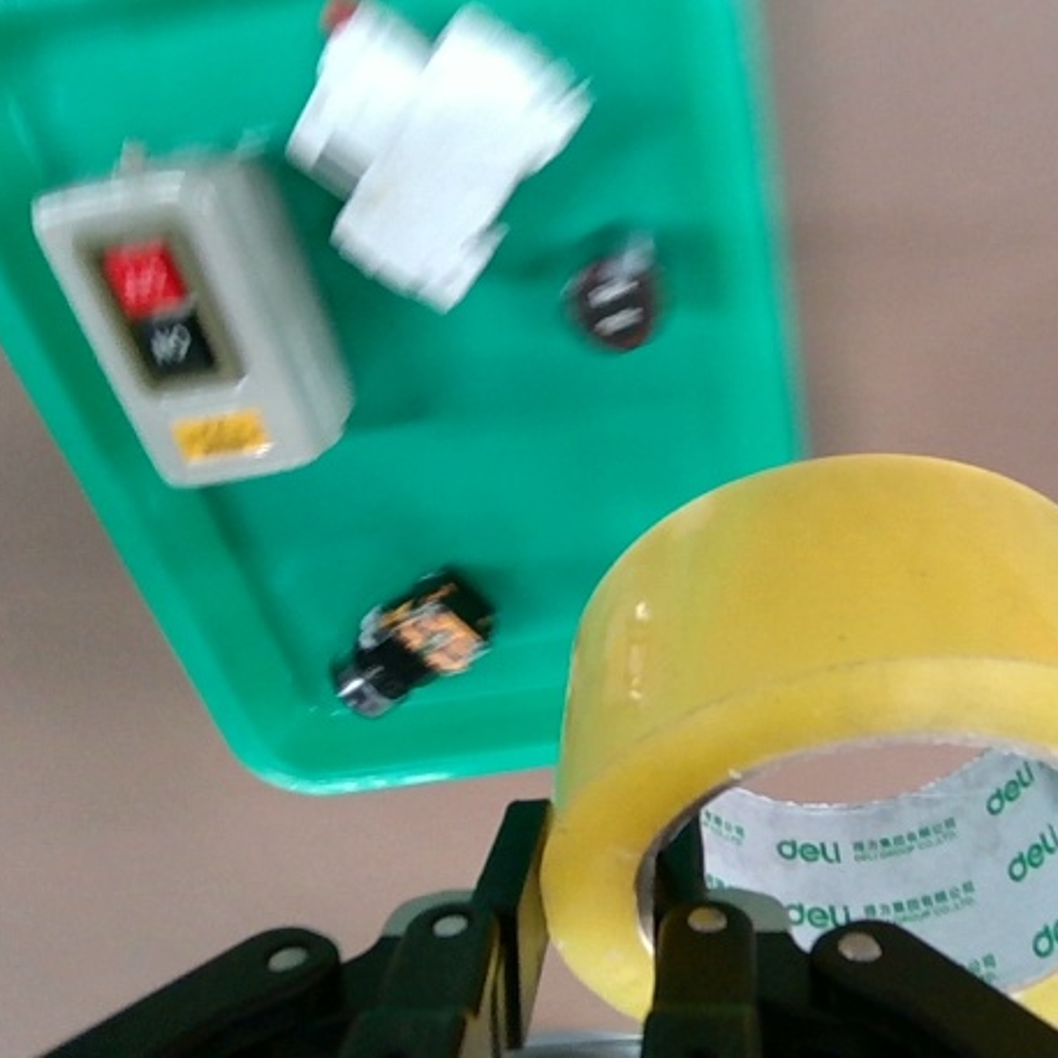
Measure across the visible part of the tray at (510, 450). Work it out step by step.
Real size ≈ 26.4 cm
Opposite edges: (26, 386), (784, 311)
Size in pixels = √((784 - 26)² + (386 - 311)²) = 762 px
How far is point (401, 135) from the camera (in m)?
0.27
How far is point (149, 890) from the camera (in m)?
0.49
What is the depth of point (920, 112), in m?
0.29
